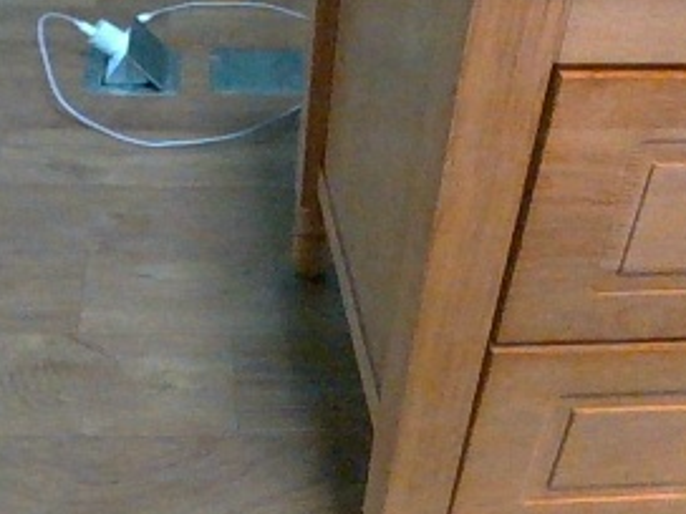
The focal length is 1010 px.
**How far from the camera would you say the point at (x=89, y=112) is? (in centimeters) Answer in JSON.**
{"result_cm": 114.6}

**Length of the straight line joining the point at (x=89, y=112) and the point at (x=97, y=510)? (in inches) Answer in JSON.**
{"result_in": 22.0}

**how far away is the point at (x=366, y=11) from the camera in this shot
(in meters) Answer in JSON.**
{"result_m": 0.609}

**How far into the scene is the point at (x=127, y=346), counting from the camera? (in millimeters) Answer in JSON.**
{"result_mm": 866}

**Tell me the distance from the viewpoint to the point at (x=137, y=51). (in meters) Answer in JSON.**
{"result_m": 1.228}

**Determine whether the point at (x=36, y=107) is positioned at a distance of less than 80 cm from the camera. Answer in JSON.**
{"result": false}

